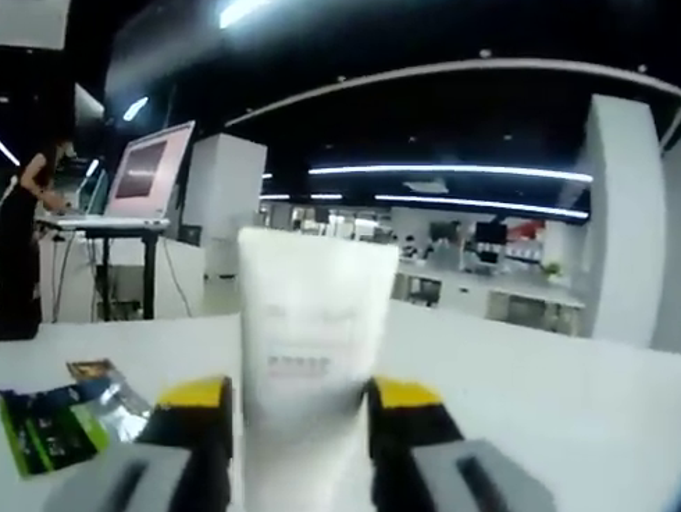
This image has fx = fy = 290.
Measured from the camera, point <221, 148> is 14 ft away.
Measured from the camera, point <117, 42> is 2 ft away.
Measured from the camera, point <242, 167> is 16 ft away.
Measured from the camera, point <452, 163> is 14 ft away.
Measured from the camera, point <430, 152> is 14 ft away.
